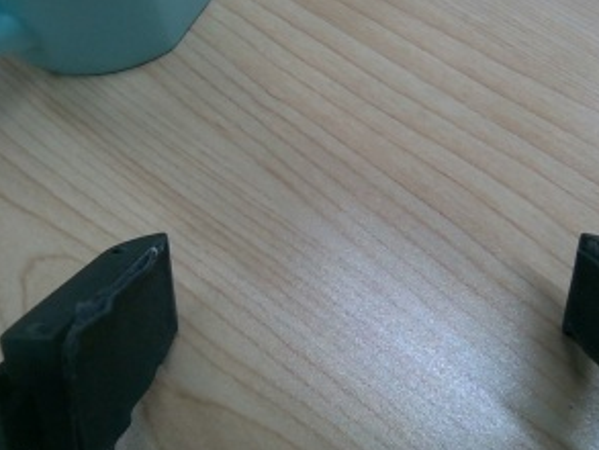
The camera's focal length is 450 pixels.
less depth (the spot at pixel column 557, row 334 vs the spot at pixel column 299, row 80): The spot at pixel column 557, row 334.
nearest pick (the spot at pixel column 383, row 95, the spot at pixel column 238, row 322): The spot at pixel column 238, row 322.
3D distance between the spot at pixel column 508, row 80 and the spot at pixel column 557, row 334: 3.0 inches.
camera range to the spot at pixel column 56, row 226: 4.6 inches.
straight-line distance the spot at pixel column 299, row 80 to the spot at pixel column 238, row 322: 3.0 inches.
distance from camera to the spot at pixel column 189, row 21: 5.7 inches.
